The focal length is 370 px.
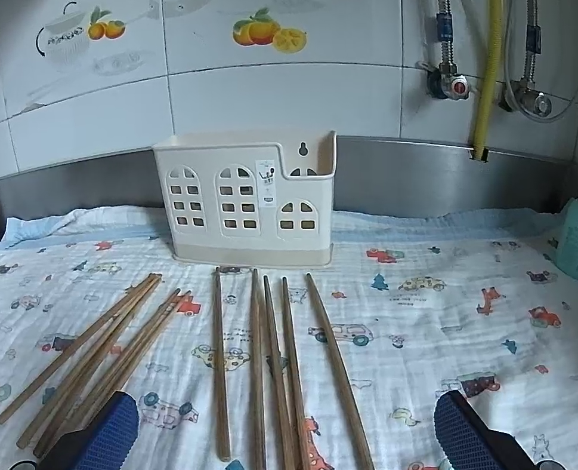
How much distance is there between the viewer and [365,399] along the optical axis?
0.798ft

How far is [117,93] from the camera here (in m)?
0.490

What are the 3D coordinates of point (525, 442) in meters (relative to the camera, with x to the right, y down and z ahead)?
(0.171, 0.138, 0.189)

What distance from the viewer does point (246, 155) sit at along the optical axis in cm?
35.4

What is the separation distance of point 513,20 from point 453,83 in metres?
0.171

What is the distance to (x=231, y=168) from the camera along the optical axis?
363 mm

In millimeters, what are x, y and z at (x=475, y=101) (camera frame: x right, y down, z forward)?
(273, -207, 473)

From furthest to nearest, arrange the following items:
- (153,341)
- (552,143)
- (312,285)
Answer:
(552,143), (312,285), (153,341)

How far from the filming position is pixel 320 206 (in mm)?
376

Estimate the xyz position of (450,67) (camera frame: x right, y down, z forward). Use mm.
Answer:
(211, -230, 420)

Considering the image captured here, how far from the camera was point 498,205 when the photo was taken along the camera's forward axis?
514mm

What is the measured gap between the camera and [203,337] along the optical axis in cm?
30.9

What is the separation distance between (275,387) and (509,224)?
1.482 feet

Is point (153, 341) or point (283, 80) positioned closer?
point (153, 341)

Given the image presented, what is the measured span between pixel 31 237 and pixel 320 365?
54.4cm

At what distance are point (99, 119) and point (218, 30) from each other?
228 millimetres

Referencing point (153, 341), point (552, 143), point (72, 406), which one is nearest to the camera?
point (72, 406)

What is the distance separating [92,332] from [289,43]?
43.1 cm

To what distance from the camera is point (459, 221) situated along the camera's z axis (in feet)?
1.664

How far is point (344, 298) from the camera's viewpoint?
353 mm

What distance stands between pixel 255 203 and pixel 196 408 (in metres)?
0.213

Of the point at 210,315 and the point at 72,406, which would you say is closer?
the point at 72,406

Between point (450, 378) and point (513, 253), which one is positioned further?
point (513, 253)
